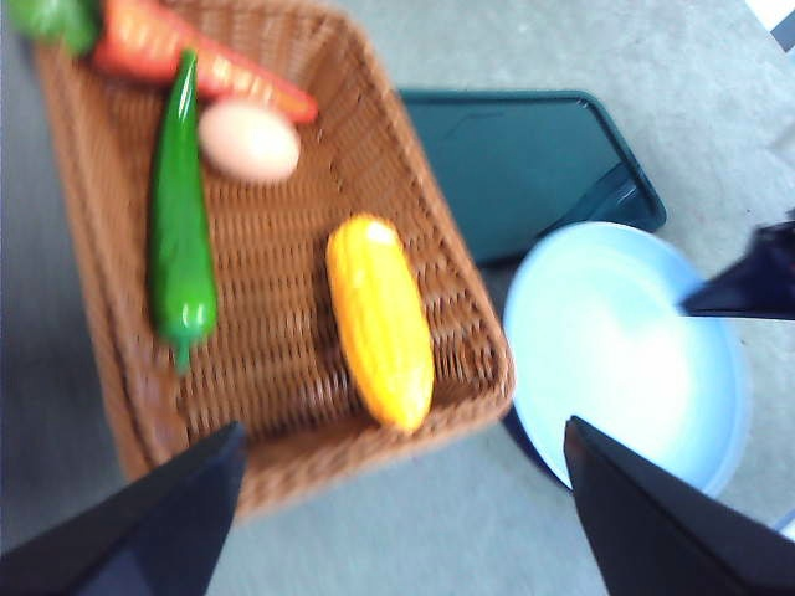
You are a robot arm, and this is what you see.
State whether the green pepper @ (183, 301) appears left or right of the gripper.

Left.

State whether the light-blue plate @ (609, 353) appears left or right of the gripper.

Right.

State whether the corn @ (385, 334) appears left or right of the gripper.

Left.

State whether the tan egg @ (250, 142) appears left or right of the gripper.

Left.

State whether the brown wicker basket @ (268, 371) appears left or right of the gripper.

Left.

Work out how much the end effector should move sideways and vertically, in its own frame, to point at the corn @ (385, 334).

11 mm left, 41 mm down.

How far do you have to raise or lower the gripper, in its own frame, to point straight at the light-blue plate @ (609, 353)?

120 mm down.

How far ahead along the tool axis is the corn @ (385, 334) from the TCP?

145 mm.

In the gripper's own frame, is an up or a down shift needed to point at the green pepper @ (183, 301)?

Down.

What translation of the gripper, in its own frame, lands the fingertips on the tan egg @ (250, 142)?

92 mm left, 41 mm up, 234 mm forward.

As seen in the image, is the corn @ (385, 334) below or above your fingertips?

Above.

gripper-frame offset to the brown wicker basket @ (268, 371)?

77 mm left, 75 mm down, 171 mm forward.

